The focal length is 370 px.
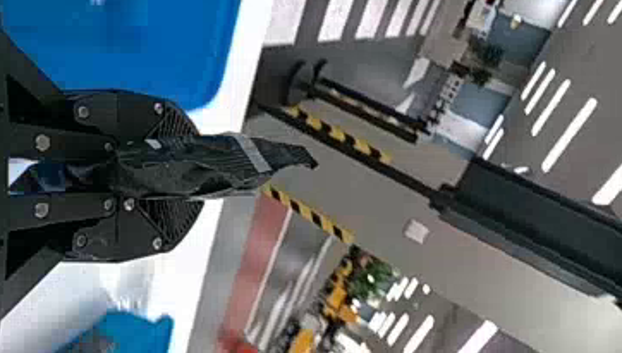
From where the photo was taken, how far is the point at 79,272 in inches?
16.11

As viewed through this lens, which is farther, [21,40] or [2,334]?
[2,334]

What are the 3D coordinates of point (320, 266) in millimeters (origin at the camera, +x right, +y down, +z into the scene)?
(200, 1862, 7739)

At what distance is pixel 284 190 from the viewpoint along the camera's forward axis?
279.4 cm

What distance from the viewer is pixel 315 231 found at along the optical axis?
18.284 ft

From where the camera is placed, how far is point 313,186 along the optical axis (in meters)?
2.675

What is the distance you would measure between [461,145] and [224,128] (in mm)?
11297

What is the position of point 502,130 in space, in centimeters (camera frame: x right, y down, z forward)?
(518.4, -125.7, 989.0)

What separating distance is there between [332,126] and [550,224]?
1.469m

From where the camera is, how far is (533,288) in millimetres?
2209

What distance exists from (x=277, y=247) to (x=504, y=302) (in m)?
2.435

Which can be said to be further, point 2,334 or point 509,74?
point 509,74

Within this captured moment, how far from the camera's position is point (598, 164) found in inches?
160.05

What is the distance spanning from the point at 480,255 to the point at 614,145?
2.936 metres

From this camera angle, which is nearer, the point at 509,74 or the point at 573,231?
the point at 573,231

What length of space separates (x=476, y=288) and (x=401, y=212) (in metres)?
0.684

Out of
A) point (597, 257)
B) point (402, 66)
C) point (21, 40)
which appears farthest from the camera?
point (402, 66)

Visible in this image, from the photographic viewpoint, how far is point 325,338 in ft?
31.268

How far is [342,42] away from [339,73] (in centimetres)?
32.8

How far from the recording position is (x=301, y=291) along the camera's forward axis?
23.703ft

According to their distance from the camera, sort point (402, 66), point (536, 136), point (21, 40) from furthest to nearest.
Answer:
point (536, 136)
point (402, 66)
point (21, 40)

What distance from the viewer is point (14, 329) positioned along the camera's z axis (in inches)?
14.47

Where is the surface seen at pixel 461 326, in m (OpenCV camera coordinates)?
(2.216, 2.208, 5.399)
